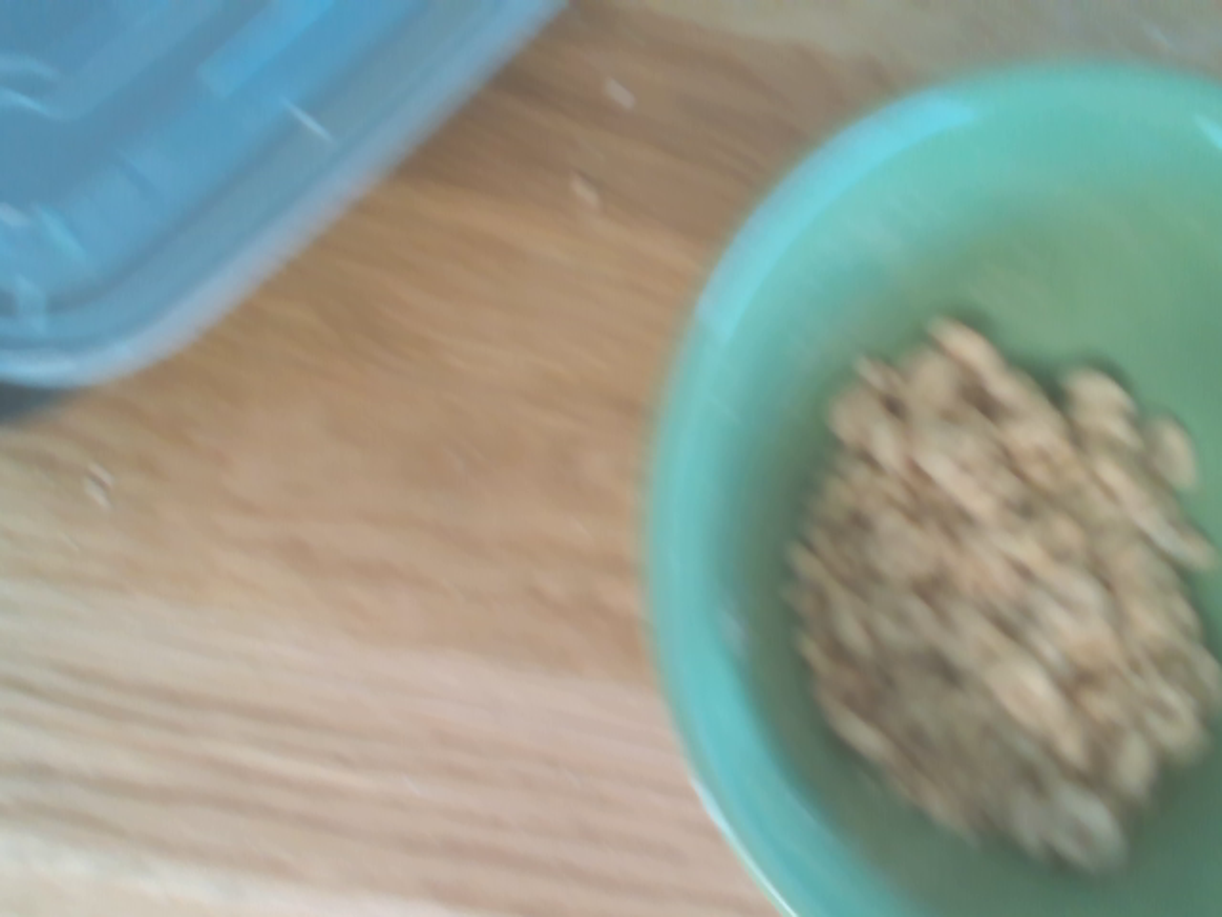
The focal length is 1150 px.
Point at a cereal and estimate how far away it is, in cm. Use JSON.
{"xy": [1003, 658], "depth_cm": 24.5}
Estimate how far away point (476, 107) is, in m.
0.258
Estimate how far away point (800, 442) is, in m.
0.243
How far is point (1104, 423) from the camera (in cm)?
25.9
